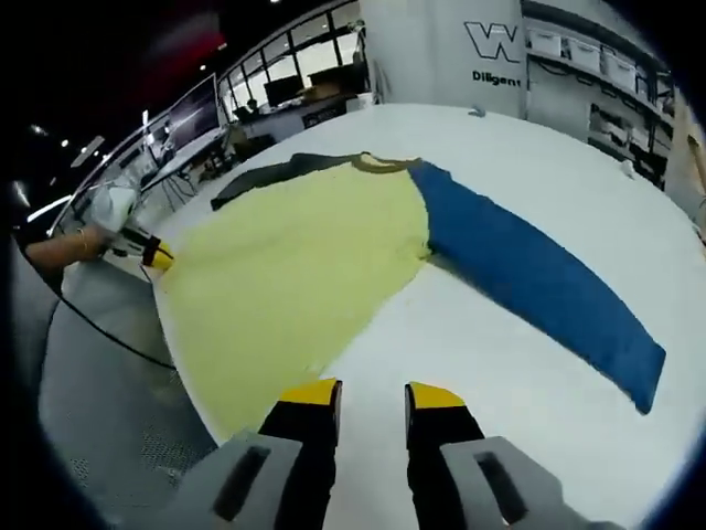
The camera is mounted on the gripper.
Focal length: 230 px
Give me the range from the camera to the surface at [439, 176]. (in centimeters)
27.5 cm.
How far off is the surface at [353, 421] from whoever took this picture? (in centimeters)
11.4 cm.
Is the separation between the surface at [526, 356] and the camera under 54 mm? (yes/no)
No.
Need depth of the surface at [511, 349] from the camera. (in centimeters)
13.7 cm.
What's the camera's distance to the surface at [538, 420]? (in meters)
0.103 m.
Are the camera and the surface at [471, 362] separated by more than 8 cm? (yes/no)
Yes.
